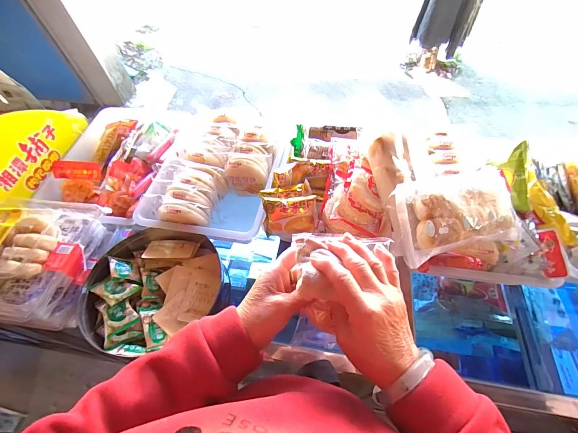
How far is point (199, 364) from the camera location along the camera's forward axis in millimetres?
276

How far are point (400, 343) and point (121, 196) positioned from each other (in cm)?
57.2

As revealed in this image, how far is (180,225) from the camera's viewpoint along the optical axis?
558mm

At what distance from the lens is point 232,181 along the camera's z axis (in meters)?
0.617

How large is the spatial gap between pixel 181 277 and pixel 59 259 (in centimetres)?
18.9

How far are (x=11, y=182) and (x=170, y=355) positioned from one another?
55.9 centimetres

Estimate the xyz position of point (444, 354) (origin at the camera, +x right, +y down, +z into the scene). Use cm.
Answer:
(44.6, 39.6, 84.8)

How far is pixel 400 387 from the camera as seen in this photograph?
0.853ft

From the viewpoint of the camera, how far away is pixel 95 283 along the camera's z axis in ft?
1.639

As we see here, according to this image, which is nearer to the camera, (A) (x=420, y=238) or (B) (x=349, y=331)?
(B) (x=349, y=331)

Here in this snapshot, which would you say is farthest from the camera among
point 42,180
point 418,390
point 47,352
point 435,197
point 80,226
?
point 47,352

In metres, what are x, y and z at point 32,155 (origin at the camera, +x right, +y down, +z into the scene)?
(-0.534, -0.128, 0.616)

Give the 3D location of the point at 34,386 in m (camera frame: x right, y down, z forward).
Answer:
(-0.994, 0.665, 1.155)

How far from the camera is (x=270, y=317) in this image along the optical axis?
30.0cm

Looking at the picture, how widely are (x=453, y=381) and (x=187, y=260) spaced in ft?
1.427

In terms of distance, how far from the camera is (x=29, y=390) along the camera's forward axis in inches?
46.00

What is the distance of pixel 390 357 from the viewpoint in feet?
0.867

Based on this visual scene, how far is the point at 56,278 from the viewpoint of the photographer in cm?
45.5

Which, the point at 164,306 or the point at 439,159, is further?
the point at 439,159

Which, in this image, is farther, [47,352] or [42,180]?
[47,352]

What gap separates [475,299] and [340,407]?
0.532m

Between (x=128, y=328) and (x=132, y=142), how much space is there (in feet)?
1.438

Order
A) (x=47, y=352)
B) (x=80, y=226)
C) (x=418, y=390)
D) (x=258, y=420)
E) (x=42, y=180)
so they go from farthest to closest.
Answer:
(x=47, y=352) > (x=42, y=180) > (x=80, y=226) > (x=418, y=390) > (x=258, y=420)
